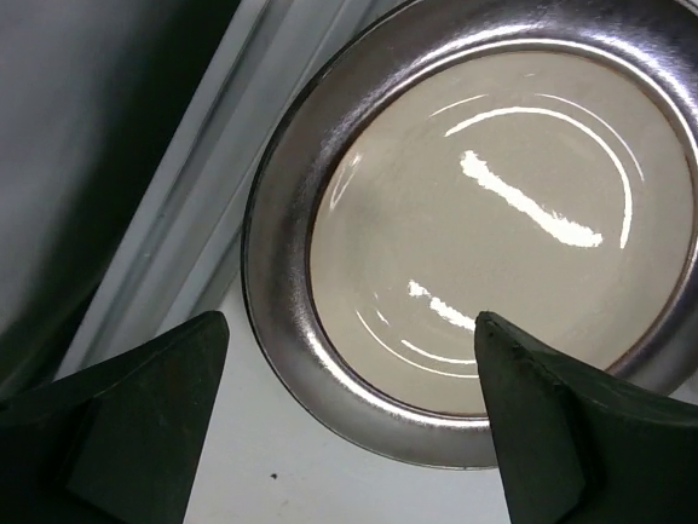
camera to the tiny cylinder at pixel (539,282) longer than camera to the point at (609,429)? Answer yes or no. Tiny cylinder not found
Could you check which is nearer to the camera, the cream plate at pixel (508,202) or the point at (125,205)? The cream plate at pixel (508,202)
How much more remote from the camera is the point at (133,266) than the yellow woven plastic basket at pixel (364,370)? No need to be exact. No yellow woven plastic basket visible
